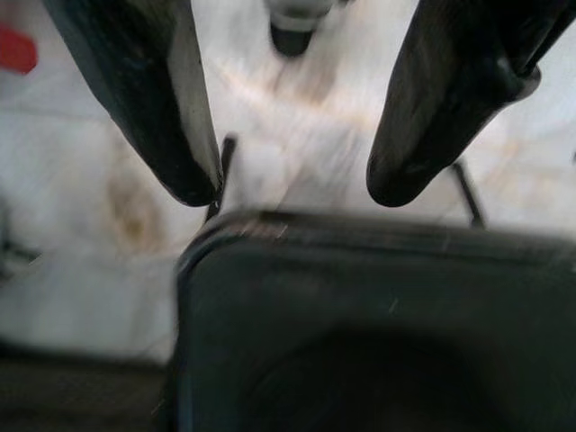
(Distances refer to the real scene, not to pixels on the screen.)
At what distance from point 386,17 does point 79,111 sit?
0.552 m

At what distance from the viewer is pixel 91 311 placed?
0.828 metres

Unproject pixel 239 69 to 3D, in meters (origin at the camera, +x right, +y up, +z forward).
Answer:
(-0.080, 0.265, 0.623)

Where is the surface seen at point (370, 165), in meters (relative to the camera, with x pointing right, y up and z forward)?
(0.025, 0.017, 0.108)

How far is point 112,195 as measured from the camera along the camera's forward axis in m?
0.689

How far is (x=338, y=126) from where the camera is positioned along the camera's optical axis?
0.647 m

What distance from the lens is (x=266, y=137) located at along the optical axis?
25.87 inches

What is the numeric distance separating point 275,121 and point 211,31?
0.598ft

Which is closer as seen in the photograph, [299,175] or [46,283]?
[299,175]

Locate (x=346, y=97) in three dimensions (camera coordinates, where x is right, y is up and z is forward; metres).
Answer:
(0.106, 0.219, 0.632)

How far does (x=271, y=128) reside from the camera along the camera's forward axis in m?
0.652

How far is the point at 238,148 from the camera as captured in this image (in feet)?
2.176

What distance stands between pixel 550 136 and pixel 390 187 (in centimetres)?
71.3

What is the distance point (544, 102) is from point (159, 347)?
0.926m

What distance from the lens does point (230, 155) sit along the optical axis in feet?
2.107

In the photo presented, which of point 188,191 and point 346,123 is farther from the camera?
point 346,123

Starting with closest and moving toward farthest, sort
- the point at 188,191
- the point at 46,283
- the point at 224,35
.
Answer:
the point at 188,191 → the point at 224,35 → the point at 46,283

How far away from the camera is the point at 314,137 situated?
0.655 metres

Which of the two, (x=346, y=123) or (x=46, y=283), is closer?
(x=346, y=123)

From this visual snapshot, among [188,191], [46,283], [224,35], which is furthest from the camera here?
[46,283]

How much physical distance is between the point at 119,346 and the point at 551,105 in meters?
1.022

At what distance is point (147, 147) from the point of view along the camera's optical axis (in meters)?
0.067

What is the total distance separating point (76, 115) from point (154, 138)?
69.5 cm
